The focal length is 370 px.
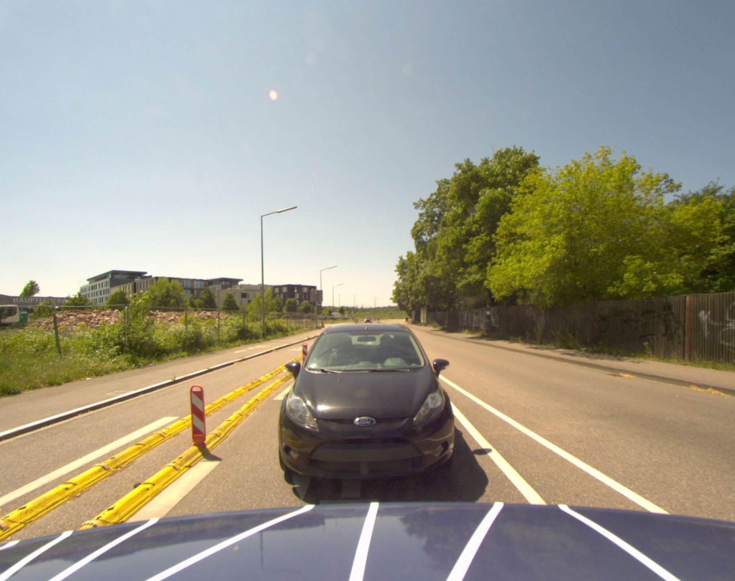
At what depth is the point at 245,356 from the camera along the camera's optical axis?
15862mm

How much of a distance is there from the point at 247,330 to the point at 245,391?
14881 mm

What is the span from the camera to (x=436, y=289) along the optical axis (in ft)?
118

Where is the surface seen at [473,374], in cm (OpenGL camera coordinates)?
(308, -243, -1039)

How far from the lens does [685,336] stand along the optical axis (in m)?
10.7

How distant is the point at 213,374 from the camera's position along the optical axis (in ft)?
36.8

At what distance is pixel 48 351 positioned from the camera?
12935 mm

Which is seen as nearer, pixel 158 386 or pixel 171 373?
pixel 158 386

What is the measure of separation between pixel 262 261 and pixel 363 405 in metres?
22.7

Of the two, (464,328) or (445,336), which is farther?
(464,328)

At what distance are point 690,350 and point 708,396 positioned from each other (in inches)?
154

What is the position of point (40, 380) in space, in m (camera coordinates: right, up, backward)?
(-7.55, -2.10, -8.53)

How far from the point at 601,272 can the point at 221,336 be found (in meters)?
17.8

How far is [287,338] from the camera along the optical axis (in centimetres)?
2837

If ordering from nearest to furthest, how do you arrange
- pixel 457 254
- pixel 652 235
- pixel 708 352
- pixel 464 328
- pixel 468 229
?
pixel 708 352 < pixel 652 235 < pixel 468 229 < pixel 457 254 < pixel 464 328

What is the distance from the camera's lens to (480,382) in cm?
904

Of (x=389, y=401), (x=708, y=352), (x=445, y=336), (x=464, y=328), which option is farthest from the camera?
(x=464, y=328)

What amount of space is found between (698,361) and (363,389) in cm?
1168

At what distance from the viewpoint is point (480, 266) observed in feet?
73.8

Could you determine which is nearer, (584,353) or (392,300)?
(584,353)

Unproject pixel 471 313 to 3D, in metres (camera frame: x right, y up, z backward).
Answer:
(8.49, -1.93, -29.63)

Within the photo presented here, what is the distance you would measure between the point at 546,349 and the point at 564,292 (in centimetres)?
321

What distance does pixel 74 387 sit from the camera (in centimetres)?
894
